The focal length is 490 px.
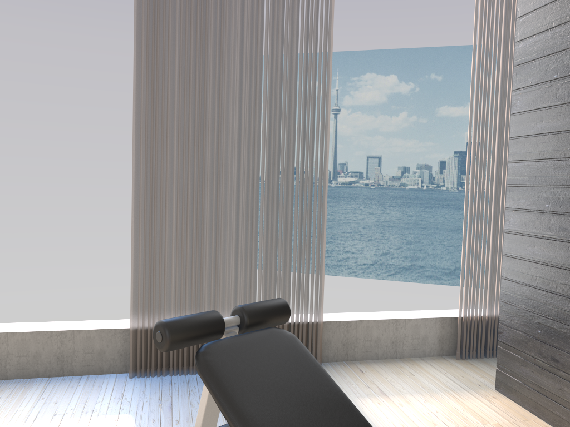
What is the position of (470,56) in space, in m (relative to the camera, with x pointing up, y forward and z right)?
(9.48, 29.75, 11.15)

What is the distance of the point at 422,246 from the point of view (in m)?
31.1

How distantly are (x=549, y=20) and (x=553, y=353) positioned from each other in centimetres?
160

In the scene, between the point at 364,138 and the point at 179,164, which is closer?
the point at 179,164

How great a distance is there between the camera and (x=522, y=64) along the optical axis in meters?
2.58

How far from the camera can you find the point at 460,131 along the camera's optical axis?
30106 mm

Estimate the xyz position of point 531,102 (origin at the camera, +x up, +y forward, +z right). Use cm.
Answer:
(56, 250, 125)

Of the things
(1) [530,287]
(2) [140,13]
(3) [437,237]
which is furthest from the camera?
(3) [437,237]

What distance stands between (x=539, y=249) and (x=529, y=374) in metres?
0.64

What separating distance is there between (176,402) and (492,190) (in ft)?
7.51

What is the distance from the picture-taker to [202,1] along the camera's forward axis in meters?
2.70

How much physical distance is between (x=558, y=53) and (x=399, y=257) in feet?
98.5

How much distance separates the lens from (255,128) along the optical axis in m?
2.81

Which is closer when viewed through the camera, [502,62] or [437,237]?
[502,62]

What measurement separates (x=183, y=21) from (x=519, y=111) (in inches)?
73.2

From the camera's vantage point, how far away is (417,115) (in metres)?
30.8

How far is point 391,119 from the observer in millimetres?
31270

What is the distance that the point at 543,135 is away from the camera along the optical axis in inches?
95.2

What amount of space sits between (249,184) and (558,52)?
1682 millimetres

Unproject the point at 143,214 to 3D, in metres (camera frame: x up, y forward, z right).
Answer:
(-0.01, 2.73, -0.78)

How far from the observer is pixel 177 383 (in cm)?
270

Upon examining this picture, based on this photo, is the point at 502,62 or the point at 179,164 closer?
the point at 179,164

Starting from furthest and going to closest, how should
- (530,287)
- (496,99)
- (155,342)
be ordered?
(496,99), (530,287), (155,342)
